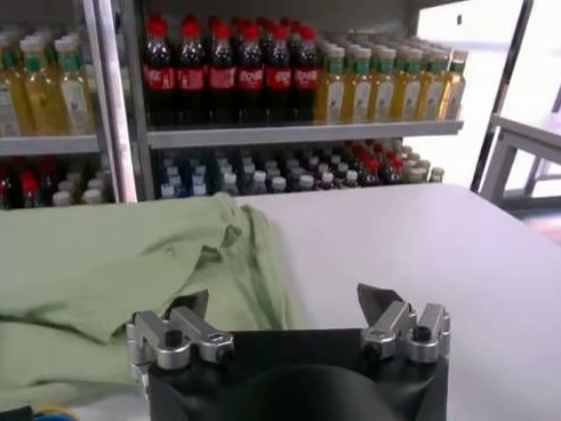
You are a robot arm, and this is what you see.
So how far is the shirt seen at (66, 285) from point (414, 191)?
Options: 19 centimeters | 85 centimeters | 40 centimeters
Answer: 40 centimeters
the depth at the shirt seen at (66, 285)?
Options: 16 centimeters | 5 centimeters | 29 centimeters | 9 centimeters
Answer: 29 centimeters
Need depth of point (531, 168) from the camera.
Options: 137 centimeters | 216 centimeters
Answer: 216 centimeters
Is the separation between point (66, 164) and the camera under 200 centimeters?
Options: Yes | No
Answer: Yes
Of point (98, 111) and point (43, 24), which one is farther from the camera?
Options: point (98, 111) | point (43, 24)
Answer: point (43, 24)
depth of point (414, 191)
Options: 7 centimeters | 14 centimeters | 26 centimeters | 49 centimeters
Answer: 49 centimeters
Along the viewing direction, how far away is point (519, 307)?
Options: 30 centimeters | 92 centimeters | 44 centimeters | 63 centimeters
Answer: 30 centimeters
